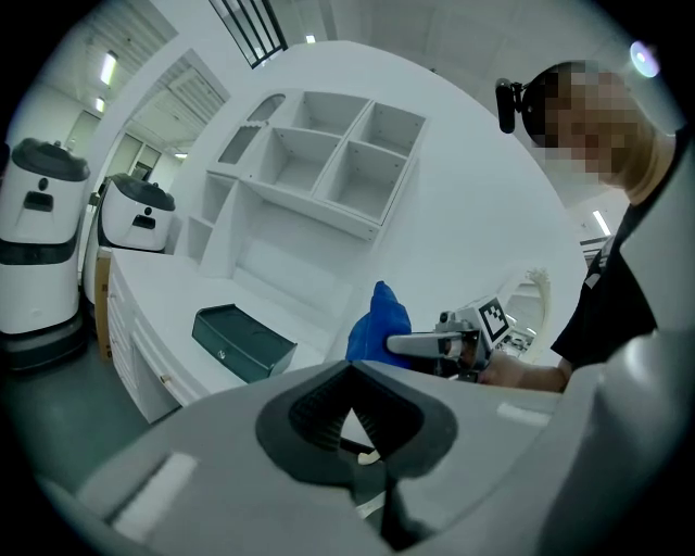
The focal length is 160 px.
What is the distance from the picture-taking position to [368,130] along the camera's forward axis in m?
0.666

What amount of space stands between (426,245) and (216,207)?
1.199 meters

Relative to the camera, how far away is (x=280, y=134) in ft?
2.074

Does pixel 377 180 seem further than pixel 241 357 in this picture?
Yes

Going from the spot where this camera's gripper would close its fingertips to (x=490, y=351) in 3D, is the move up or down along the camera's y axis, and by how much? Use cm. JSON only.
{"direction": "down", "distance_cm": 4.6}

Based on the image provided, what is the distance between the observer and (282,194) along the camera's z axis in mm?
620

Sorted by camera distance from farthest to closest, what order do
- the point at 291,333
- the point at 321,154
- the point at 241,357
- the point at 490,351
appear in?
the point at 321,154 > the point at 291,333 > the point at 241,357 > the point at 490,351

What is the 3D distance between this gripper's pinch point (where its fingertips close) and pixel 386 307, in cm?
12.4

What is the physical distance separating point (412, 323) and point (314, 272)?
557 millimetres

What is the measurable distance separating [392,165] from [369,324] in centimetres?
68.6

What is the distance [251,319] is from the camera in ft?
1.437

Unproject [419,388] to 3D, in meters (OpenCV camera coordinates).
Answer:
(0.034, 0.053, 0.067)

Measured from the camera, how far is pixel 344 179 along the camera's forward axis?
73.2 cm

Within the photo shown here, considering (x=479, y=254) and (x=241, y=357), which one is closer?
(x=241, y=357)

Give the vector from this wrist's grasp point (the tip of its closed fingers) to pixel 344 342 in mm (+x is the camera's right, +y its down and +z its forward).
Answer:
(-29, 268, 687)

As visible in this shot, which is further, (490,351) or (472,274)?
(472,274)

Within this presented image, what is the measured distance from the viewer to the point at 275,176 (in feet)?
2.672

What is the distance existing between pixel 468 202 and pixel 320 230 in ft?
2.705

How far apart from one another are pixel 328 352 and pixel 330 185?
2.256 ft

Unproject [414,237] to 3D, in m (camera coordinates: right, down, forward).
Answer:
(0.326, -0.210, 0.772)

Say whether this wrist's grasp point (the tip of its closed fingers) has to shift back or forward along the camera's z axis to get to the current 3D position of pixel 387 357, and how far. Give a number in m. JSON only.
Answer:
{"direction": "forward", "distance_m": 0.085}

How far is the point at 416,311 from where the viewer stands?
0.771m

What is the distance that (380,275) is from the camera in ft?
2.589

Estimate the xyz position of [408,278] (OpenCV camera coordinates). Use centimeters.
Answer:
(29.4, -0.3, 77.6)

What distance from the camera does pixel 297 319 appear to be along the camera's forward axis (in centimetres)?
75.6

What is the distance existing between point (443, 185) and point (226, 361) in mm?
1154

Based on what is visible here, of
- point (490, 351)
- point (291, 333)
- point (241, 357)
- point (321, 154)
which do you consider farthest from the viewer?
point (321, 154)
